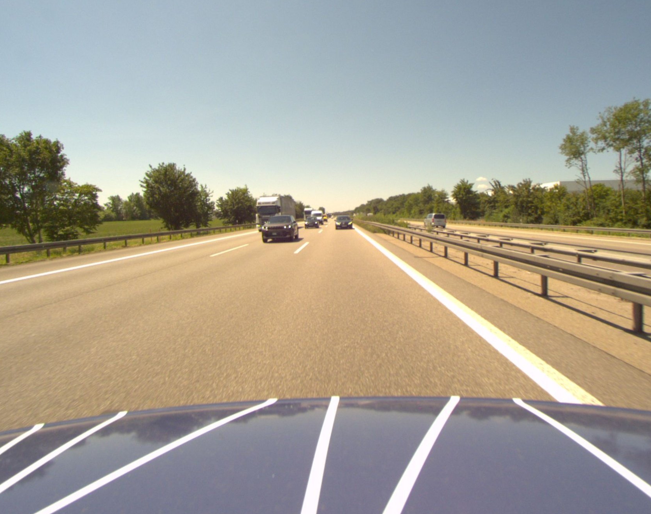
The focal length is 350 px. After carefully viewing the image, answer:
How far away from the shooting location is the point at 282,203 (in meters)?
41.4

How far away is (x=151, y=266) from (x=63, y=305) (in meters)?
5.93

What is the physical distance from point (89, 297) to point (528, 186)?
168ft

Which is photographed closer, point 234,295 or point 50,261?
point 234,295

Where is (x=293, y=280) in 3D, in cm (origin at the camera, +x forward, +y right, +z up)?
(928, -80, -57)

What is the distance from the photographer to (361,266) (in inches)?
440

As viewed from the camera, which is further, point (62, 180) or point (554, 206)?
point (554, 206)

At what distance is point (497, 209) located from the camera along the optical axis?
188 ft

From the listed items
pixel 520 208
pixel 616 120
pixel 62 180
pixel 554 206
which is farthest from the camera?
pixel 520 208

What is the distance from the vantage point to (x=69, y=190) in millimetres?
25320

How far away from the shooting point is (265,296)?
7.55m

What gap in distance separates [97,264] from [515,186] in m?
49.2

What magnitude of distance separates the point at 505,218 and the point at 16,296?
55.8 m

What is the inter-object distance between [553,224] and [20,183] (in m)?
44.4

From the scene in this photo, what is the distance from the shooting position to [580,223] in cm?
3664

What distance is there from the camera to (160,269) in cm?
1232

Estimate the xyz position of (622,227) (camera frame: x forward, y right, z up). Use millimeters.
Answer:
(31453, 27219, 2753)

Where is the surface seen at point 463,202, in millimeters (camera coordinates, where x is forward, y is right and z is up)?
(72381, 28951, 11533)

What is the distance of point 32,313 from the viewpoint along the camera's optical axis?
701 cm

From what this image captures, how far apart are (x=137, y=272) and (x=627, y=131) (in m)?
36.9

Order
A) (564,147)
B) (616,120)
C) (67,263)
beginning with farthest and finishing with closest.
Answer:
1. (564,147)
2. (616,120)
3. (67,263)

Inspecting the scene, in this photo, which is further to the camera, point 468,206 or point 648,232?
point 468,206

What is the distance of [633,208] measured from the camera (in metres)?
31.6
